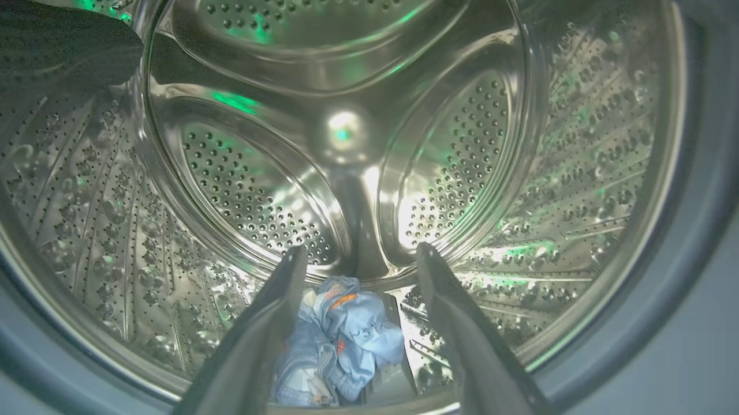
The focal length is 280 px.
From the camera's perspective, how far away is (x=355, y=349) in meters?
0.290

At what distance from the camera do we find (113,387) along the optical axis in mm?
145

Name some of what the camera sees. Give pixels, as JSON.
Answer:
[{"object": "perforated steel drum", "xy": [242, 190]}, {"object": "grey gasket", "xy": [693, 242]}]

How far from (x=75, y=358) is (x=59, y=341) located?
0.012 meters

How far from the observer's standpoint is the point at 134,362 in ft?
0.512

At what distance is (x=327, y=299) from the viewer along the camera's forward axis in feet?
1.116

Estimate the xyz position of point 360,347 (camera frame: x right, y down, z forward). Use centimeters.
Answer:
(-1.1, 12.7, 28.8)

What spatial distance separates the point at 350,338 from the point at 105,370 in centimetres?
19.7

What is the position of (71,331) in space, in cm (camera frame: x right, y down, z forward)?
(-15.6, 5.6, 13.9)

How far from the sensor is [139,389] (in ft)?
0.503

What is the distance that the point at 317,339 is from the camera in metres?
0.310

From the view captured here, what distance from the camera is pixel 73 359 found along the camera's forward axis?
0.135 meters

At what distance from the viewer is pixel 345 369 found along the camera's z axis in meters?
0.283
